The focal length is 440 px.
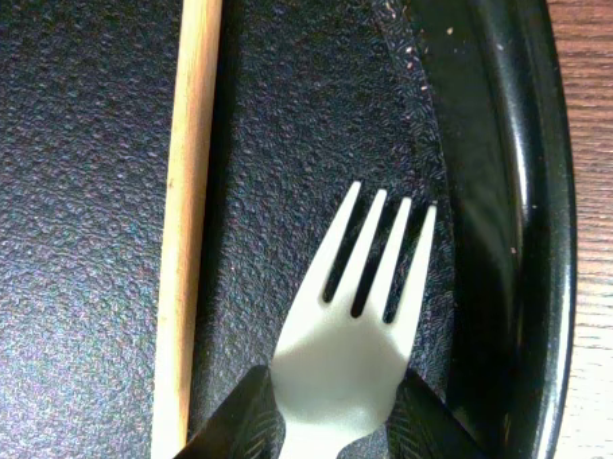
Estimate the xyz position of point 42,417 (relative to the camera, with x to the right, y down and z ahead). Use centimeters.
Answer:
(-7.1, 5.1, 12.1)

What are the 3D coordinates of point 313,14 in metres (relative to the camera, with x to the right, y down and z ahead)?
(0.001, -0.041, 0.082)

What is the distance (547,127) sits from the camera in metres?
0.07

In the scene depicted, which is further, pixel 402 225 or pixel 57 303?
pixel 57 303

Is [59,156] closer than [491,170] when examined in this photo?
No

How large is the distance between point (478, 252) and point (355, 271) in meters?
0.03

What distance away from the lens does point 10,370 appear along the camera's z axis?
0.12m

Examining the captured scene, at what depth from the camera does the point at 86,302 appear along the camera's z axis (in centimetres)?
10.9

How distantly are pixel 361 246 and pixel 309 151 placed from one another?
0.02 metres

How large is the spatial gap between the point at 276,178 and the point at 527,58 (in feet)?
0.17

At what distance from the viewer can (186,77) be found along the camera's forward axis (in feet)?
0.28

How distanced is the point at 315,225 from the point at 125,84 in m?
0.05

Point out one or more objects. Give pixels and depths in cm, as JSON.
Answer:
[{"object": "stick", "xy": [186, 220], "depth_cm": 9.3}, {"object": "round tray", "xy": [538, 191], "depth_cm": 7.3}, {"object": "fork", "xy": [356, 341], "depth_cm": 8.8}]

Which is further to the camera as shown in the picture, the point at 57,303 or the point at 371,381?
the point at 57,303

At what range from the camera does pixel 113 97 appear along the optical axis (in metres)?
0.09

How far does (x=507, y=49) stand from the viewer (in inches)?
2.72

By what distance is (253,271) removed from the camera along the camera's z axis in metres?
0.10

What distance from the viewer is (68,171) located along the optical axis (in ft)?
0.33
